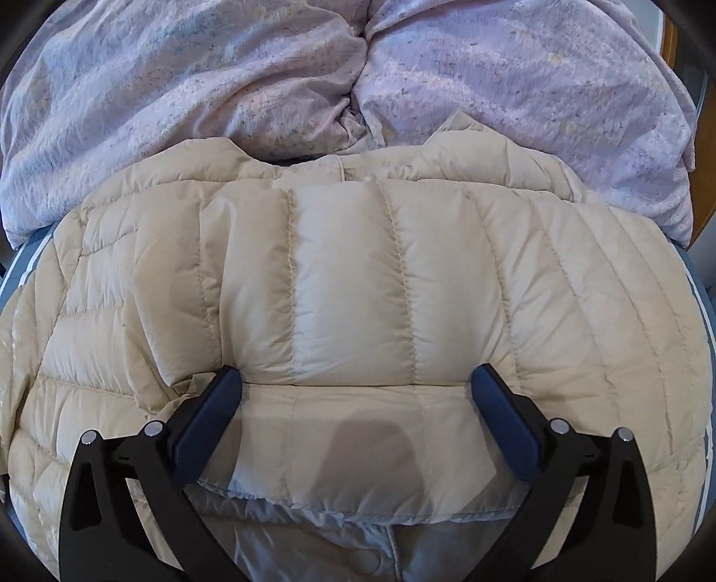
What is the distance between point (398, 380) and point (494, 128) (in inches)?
7.93

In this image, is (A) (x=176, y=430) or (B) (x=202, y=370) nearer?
(A) (x=176, y=430)

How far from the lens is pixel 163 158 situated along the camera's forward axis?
0.469ft

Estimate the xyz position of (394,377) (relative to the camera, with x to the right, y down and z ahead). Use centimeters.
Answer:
(1.4, 3.3, 10.2)

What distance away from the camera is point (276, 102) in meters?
0.166

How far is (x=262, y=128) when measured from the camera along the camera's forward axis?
17.4 centimetres

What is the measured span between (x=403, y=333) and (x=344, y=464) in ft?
0.174

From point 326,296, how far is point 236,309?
0.119 ft

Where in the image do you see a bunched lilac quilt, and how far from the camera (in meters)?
(179, 90), 0.146 meters

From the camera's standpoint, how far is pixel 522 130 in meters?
0.169

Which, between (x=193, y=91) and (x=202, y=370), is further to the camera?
(x=193, y=91)

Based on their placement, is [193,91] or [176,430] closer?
[176,430]

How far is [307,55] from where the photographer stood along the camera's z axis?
15.5cm

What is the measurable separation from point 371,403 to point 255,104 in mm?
210

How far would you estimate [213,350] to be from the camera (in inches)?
3.98

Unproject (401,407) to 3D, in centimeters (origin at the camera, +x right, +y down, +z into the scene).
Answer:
(1.6, 4.3, 9.5)

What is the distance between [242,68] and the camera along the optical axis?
0.484ft

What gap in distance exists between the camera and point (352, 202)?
115 mm

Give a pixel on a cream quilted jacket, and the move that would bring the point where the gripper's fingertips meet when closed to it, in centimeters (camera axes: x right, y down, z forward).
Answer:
[358,287], offset (-0.1, -3.8, -2.6)
